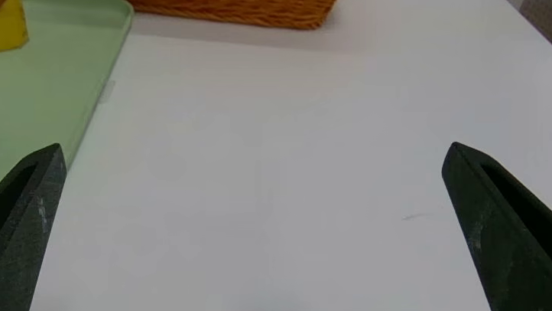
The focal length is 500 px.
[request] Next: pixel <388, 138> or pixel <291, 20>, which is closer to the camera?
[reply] pixel <388, 138>
